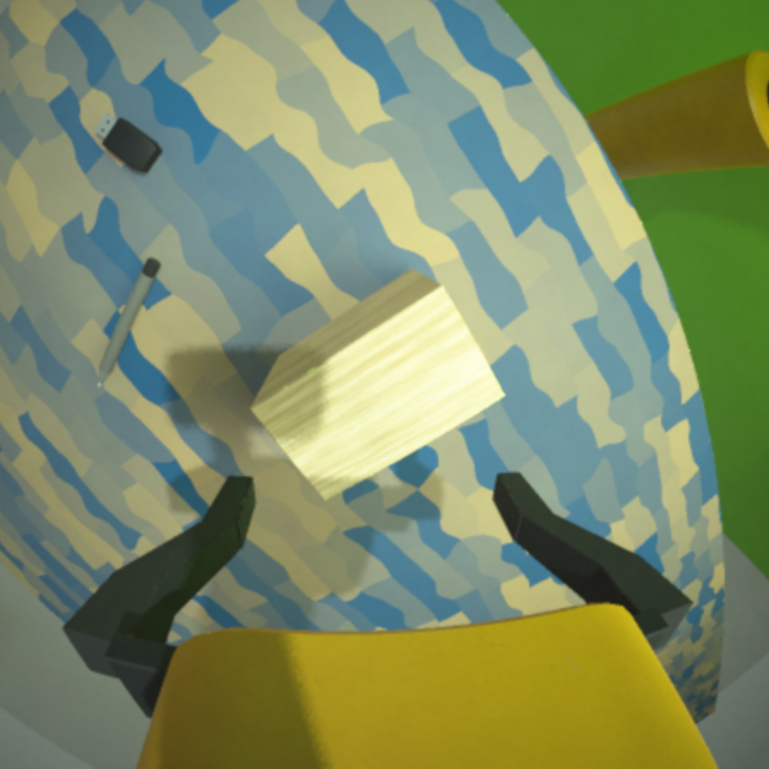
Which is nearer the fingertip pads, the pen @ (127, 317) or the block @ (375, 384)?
block

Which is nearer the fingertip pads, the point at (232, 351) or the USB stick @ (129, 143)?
point at (232, 351)

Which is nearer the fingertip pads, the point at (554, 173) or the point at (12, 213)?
point at (554, 173)

